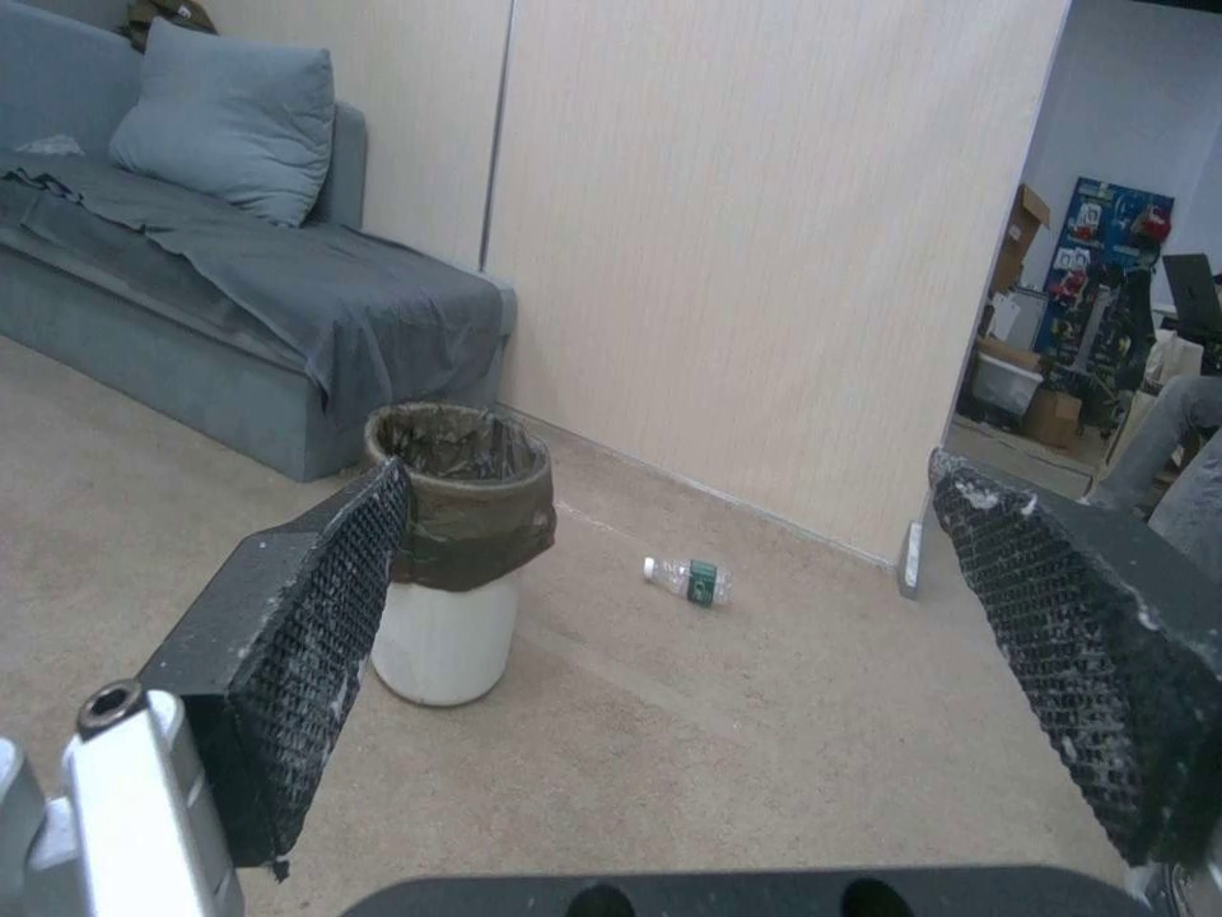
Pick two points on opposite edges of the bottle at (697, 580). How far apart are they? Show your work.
True span ≈ 17.3 cm
Opposite edges: (648, 557), (728, 595)
Span in the image = √((728 − 648)² + (595 − 557)²) = 89 px
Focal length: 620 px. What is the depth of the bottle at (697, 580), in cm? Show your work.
Depth = focal length × true span / span in the image = 620 × 17.3 / 89 = 120.5 cm
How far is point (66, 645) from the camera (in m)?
0.78
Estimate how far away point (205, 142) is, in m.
1.71
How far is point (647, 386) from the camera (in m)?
1.81
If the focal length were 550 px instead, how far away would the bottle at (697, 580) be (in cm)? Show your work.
Depth = focal length × true span / span in the image = 550 × 17.3 / 89 = 106.9 cm
